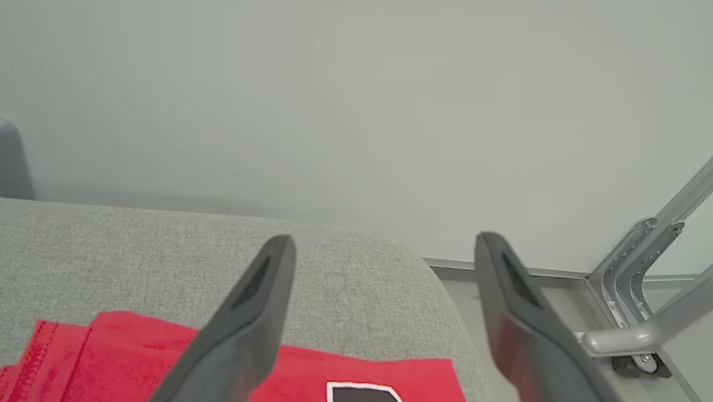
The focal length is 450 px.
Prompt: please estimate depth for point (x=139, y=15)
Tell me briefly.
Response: Point (x=139, y=15) appears at a camera distance of 38.1 centimetres.

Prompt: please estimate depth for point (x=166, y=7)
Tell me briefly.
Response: Point (x=166, y=7) appears at a camera distance of 37.6 centimetres.

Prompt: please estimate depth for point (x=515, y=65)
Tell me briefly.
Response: Point (x=515, y=65) appears at a camera distance of 45.3 centimetres.

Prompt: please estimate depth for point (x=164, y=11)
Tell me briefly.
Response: Point (x=164, y=11) appears at a camera distance of 37.8 centimetres.

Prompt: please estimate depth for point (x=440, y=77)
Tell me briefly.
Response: Point (x=440, y=77) appears at a camera distance of 44.3 centimetres.

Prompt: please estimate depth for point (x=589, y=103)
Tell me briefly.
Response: Point (x=589, y=103) appears at a camera distance of 49.9 centimetres.

